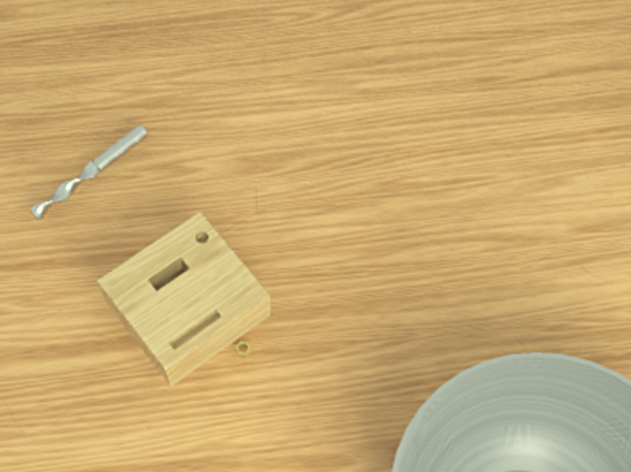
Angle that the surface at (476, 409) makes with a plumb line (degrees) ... 32
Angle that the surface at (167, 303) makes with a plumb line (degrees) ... 90
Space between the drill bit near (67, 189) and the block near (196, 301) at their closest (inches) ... 3
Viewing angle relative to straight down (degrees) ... 26
